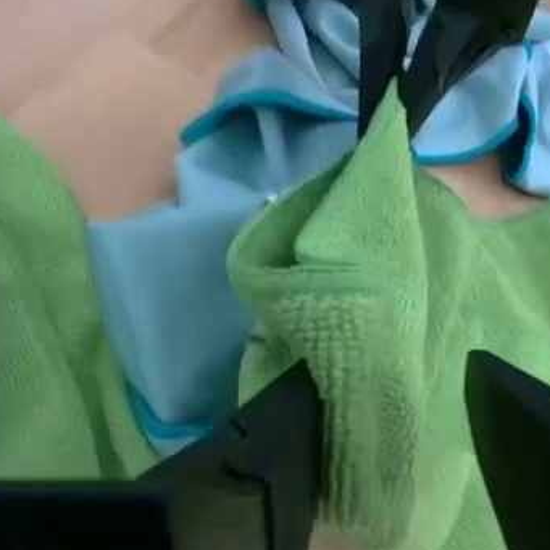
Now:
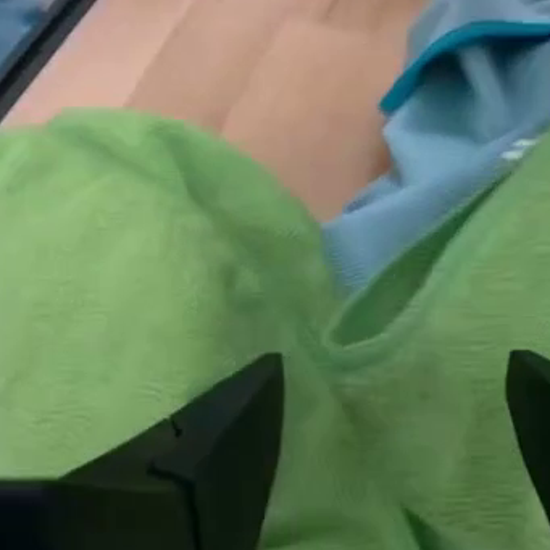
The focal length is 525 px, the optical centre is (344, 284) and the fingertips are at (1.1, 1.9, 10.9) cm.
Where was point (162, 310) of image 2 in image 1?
out of view
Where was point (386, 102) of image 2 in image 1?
[185, 133]
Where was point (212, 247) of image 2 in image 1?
out of view
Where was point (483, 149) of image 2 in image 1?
[256, 194]
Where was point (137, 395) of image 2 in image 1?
out of view
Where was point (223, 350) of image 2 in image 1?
out of view
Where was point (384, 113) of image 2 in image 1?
[182, 143]
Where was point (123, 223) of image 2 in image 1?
out of view
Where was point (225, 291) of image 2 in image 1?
out of view
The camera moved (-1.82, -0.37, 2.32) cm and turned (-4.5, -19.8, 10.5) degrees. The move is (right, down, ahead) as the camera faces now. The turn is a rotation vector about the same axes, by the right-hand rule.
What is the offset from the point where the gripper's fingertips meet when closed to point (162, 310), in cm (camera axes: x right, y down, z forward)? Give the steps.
Same point in image 1: out of view, so can't triangulate
Depth ≈ 14.2 cm
Right of the camera = (x - centre x) × depth / focal length = (162 - 344) × 14.2 / 525 = -4.9 cm
Down from the camera = (y - centre y) × depth / focal length = (310 - 284) × 14.2 / 525 = 0.7 cm
Offset = (right, down, depth) - fingertips = (-4.9, 0.7, 14.2) - (1.1, 1.9, 10.9) = (-6.0, -1.2, 3.3) cm
Would the fingertips close on that exact spot? no
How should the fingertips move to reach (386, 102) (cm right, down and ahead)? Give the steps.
Same point in image 1: (185, 133)
Lens distortion: small
Corrected for the turn = (185, 133) rotated by (4.5, 19.8, -10.5) degrees = (341, 111)
Disparity in x = 341 - 386 = -45 px
Pixels from centre = 341 - 344 = -3 px
Depth = (focal length × move right - pixels from centre × move ahead) / disparity = (525 × (-1.82) - (-3) × 2.32) / (-45) = (-955.5 - (-6.96)) / (-45) = -948.54 / (-45) = 21.1 cm
Right of the camera = (x - centre x) × depth / focal length = (386 - 344) × 21.1 / 525 = 1.7 cm
Down from the camera = (y - centre y) × depth / focal length = (102 - 284) × 21.1 / 525 = -7.3 cm
Offset = (right, down, depth) - fingertips = (1.7, -7.3, 21.1) - (1.1, 1.9, 10.9) = (0.6, -9.2, 10.2) cm
Would the fingertips close on that exact spot? no
